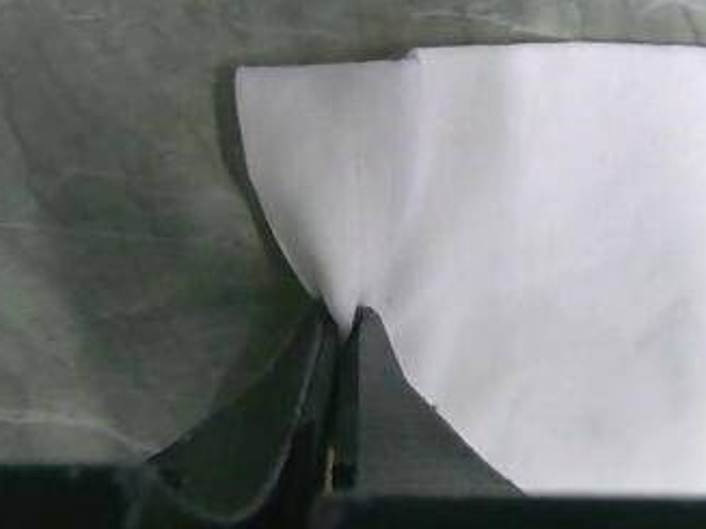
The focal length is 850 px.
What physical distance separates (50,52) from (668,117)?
0.117 m

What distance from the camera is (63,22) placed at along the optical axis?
0.416 feet

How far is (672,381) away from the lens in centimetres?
19.7

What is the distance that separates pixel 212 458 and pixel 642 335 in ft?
0.434

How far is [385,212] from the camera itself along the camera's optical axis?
6.11 inches

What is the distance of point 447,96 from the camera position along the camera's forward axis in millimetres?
151

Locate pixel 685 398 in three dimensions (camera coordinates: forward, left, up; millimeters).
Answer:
(201, -80, -32)

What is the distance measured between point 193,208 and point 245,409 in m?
0.057

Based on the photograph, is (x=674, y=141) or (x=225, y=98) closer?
(x=225, y=98)

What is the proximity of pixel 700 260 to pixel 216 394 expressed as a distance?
0.108 m

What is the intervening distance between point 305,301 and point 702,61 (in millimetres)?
93

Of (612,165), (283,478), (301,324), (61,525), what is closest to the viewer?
(61,525)

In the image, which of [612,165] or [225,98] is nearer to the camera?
[225,98]

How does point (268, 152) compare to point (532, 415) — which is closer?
point (268, 152)

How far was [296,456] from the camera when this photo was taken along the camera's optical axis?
8.5 centimetres

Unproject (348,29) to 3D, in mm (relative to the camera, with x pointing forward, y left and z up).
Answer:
(141, 1, 40)

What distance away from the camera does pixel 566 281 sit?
176 millimetres

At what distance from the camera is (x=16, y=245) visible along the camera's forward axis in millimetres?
139

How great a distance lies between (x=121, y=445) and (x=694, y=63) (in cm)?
13.4

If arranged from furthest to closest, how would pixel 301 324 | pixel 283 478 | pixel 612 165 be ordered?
pixel 612 165 > pixel 301 324 > pixel 283 478

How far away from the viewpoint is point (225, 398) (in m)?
0.165

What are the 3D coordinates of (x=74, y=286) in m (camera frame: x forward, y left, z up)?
(0.145, 0.047, -0.004)

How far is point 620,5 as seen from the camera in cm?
15.5
